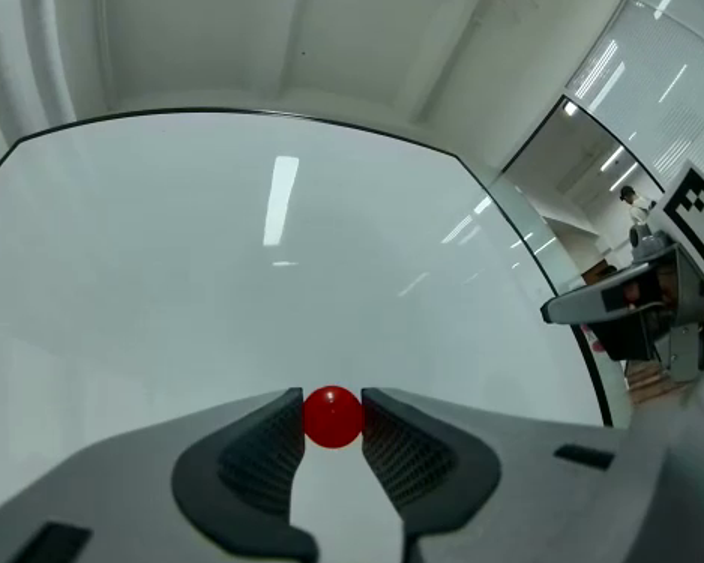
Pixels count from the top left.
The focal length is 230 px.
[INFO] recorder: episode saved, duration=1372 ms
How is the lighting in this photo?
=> The scene is brightly lit, with overhead lights reflecting off the glossy white surface.
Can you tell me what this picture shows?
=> A gripper with two dark, textured fingertips holds a shiny red ball-like object in front of a large glossy white surface with a black edge, with another device and a person in a dark cap off to the right.
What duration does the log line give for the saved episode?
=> The log gives a duration of 1372 ms.
depth from camera for the point at column 335, row 416
Answer in cm.
=> 10.0 centimeters
